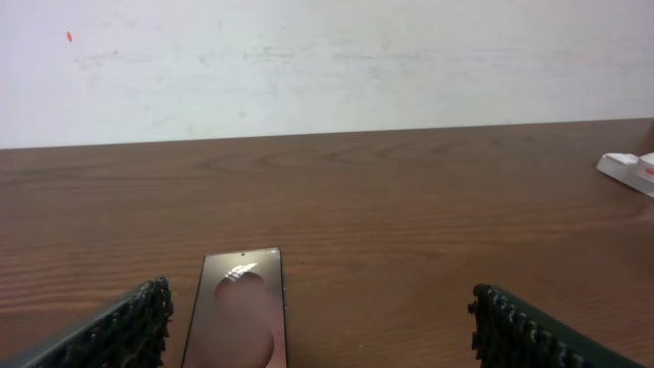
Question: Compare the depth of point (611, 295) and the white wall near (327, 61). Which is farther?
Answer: the white wall near (327, 61)

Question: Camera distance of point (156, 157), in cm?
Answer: approximately 51.2 cm

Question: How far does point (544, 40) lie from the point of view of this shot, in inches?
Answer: approximately 26.1 in

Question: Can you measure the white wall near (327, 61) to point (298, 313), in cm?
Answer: approximately 43.2 cm

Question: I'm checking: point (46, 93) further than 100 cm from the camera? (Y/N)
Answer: N

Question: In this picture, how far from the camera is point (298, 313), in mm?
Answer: approximately 288 mm

